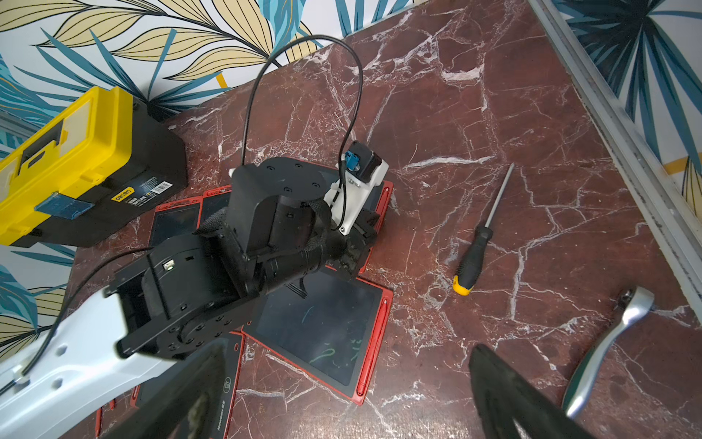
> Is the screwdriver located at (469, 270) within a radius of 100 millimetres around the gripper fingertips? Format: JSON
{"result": false}
